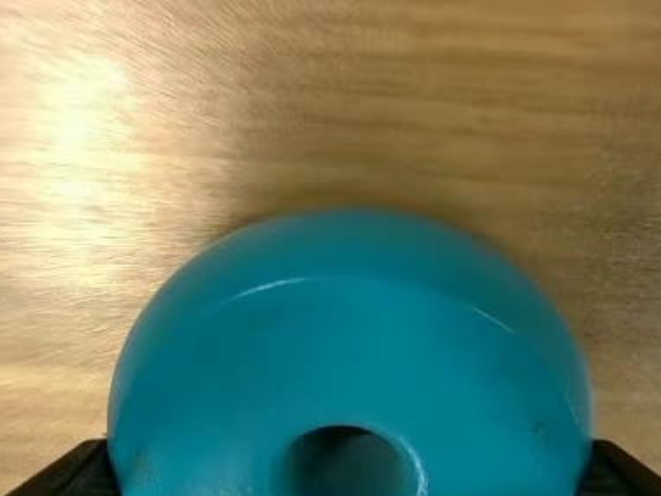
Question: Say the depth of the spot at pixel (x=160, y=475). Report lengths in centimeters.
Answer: 8.5cm

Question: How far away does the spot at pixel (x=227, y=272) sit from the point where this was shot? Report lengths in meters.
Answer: 0.080m

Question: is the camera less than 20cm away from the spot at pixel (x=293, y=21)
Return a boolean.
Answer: true

